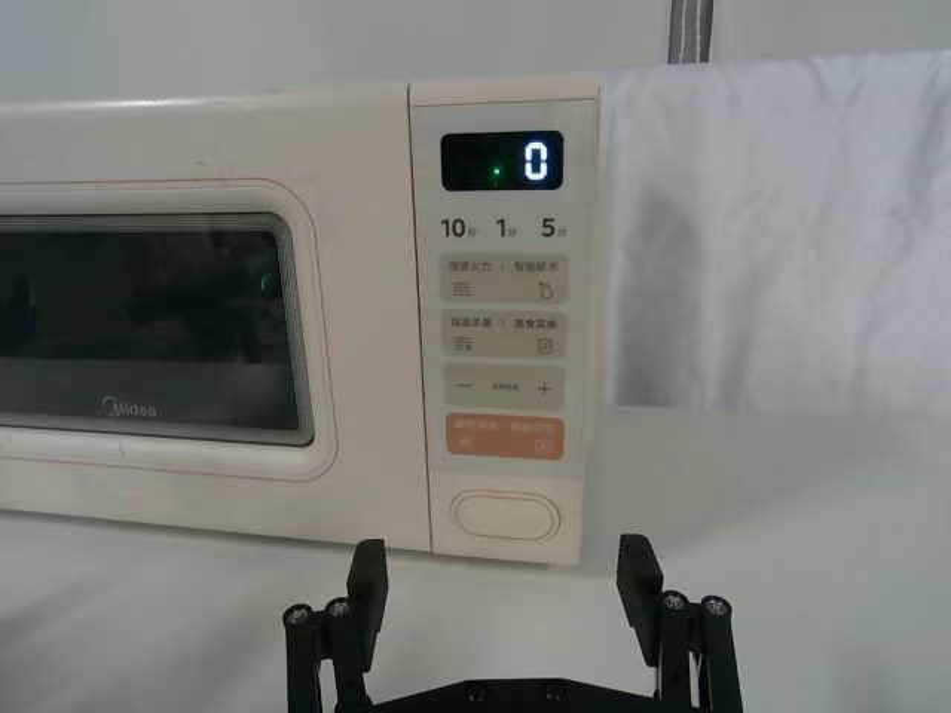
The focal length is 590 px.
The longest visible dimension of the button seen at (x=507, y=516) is six centimetres.
